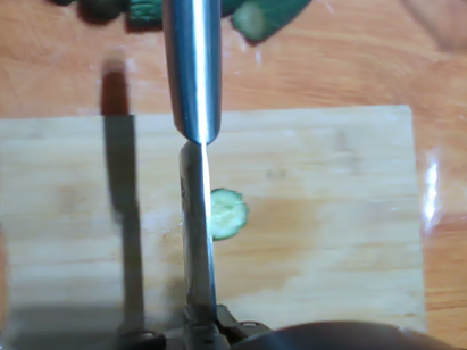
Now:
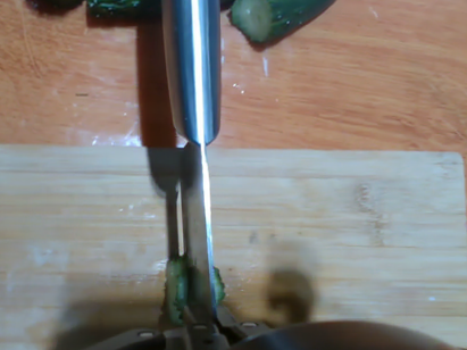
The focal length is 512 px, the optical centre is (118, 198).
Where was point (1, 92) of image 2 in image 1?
[59, 86]
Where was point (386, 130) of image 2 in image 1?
[344, 101]
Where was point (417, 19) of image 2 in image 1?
[362, 18]
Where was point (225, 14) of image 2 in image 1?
[228, 19]
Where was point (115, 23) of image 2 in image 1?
[146, 29]
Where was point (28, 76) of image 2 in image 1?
[79, 73]
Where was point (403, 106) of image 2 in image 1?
[355, 83]
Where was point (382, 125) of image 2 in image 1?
[341, 98]
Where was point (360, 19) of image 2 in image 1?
[322, 20]
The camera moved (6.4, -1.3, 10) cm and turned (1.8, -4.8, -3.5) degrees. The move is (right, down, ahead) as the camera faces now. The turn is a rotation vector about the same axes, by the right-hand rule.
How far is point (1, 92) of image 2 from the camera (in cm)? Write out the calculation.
In image 1: (59, 86)
Lens distortion: small
Without the rotation = (59, 86) rotated by (-1.8, 4.8, 3.5) degrees = (109, 101)
Shift in x = 109 - 1 = 108 px
Pixels from centre = 109 - 118 = -9 px
Depth = (focal length · move right - pixels from centre · move ahead) / shift = (512 · 6.4 - (-9) · 10) / 108 = (3276.8 - (-90)) / 108 = 3366.8 / 108 = 31.2 cm
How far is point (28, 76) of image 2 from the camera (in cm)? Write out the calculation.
In image 1: (79, 73)
Lens distortion: small
Without the rotation = (79, 73) rotated by (-1.8, 4.8, 3.5) degrees = (129, 89)
Shift in x = 129 - 28 = 101 px
Pixels from centre = 129 - 118 = 11 px
Depth = (focal length · move right - pixels from centre · move ahead) / shift = (512 · 6.4 - 11 · 10) / 101 = (3276.8 - 110) / 101 = 3166.8 / 101 = 31.4 cm
